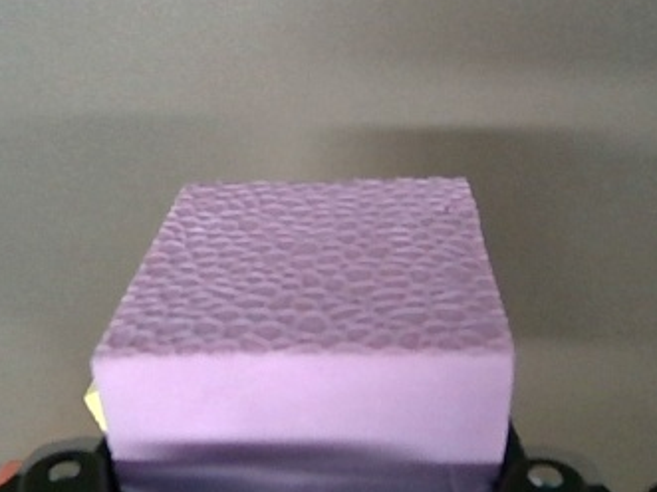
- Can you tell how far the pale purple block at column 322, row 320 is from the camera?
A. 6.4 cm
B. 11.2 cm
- B
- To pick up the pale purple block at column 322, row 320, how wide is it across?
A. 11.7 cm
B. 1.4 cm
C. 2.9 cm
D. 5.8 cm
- D
